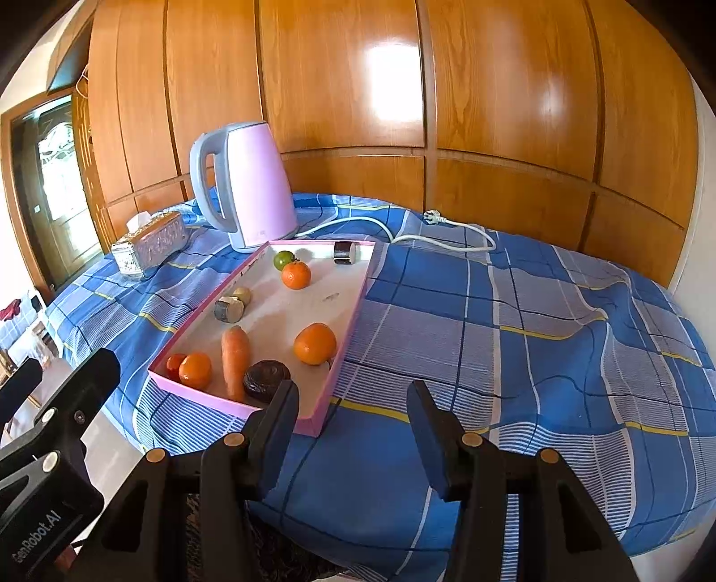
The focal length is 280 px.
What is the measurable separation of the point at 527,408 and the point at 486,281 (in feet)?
0.718

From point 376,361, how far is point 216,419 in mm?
162

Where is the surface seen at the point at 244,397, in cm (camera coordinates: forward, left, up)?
(21.1, 9.0, -7.1)

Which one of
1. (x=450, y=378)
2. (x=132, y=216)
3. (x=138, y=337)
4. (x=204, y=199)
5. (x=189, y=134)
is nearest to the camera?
(x=450, y=378)

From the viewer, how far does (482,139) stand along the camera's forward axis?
42.4 centimetres

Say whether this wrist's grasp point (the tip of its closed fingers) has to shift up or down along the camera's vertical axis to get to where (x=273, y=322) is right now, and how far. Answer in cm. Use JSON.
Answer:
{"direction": "up", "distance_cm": 2.4}

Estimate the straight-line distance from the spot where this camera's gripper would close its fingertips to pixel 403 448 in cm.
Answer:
9.7

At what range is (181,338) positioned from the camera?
0.882 feet

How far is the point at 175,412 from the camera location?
0.719ft

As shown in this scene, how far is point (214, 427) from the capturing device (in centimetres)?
20.7

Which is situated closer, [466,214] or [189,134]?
[466,214]

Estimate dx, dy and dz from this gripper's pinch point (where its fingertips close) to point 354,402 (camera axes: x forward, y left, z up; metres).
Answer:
(0.098, -0.001, -0.040)

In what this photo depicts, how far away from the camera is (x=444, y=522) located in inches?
5.51

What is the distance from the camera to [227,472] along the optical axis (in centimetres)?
5.9

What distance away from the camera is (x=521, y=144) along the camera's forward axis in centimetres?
39.8

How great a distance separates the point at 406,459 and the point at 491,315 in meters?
0.218

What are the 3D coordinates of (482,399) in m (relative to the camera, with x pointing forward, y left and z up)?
(0.220, -0.117, -0.078)

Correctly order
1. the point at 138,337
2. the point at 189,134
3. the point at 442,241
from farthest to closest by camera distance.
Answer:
the point at 189,134
the point at 442,241
the point at 138,337

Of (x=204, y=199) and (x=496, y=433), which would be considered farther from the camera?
(x=204, y=199)

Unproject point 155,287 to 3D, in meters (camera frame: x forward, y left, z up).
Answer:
(0.404, 0.354, 0.044)

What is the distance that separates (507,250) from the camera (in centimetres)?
43.9

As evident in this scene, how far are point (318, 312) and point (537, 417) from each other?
10.20 inches

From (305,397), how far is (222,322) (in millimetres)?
163

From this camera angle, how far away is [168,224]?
0.505 metres

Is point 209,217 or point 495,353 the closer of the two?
point 495,353

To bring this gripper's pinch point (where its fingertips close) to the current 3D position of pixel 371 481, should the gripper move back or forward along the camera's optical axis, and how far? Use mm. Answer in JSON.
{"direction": "forward", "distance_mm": 40}

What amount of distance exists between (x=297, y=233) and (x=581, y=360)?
0.515m
